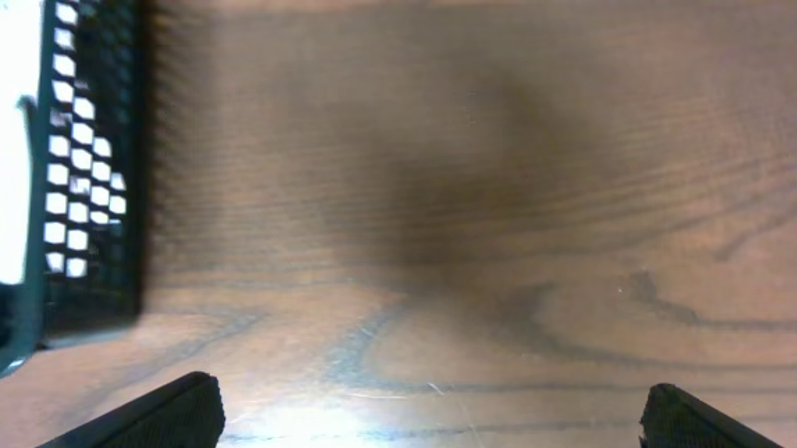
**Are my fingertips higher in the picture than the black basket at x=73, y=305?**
No.

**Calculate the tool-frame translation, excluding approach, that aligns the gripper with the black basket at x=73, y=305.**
Go 165 mm to the left and 39 mm down.

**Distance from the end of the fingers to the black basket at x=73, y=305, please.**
199 mm from the fingertips.

